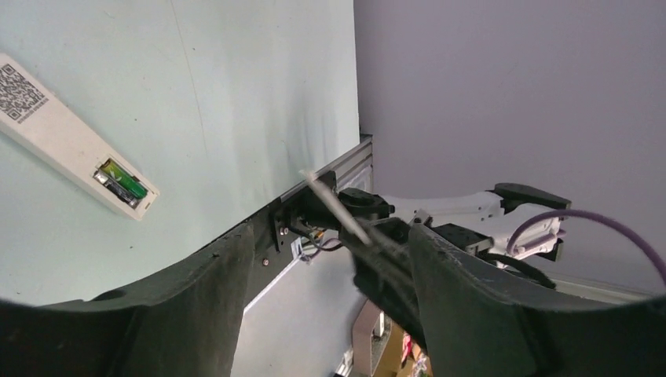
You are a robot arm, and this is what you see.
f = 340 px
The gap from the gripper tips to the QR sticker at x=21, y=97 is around 22.8 cm.
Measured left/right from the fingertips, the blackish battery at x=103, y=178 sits 18.5 cm left.
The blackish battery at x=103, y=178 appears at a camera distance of 26.9 cm.
